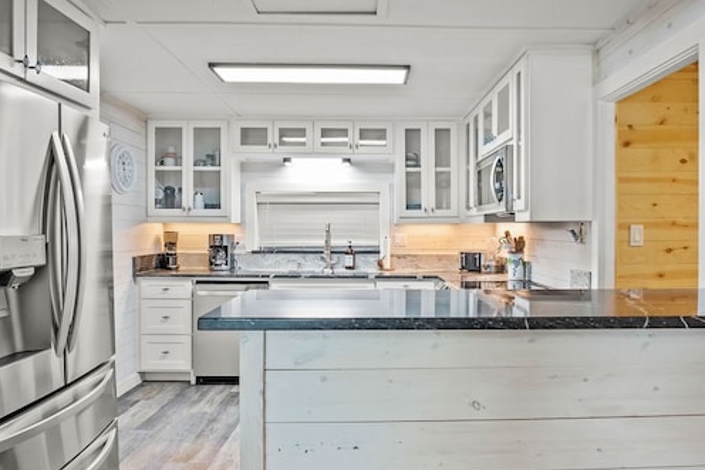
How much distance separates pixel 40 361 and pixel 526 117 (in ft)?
8.02

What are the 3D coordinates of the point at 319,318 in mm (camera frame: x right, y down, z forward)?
(-79, 202, 1223)

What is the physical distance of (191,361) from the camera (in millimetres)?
4325

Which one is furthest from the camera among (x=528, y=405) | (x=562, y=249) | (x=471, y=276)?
(x=471, y=276)

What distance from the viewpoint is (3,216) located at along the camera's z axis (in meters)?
1.63

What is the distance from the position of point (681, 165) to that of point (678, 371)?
172 cm

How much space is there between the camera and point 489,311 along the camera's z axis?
129cm

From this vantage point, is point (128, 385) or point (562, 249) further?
point (128, 385)

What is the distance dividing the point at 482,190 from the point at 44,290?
2752mm

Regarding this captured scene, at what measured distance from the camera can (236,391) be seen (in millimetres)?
4083

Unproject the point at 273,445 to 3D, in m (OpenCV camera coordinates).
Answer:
(-0.20, 0.53, 1.30)

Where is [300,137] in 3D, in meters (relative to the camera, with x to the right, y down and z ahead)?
(-0.45, -0.86, 4.44)

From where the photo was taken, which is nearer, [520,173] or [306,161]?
[520,173]

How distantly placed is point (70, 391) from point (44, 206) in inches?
27.9

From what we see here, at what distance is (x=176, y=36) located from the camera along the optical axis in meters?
2.58

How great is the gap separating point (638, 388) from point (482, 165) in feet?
8.23

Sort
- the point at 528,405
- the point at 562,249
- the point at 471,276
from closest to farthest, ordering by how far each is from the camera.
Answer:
the point at 528,405
the point at 562,249
the point at 471,276

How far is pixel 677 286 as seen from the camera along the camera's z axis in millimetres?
2513

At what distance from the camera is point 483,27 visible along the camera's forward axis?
2394mm

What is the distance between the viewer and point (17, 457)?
1688 millimetres

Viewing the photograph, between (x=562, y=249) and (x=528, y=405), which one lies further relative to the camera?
(x=562, y=249)

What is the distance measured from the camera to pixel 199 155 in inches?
180

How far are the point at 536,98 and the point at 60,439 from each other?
8.62 feet
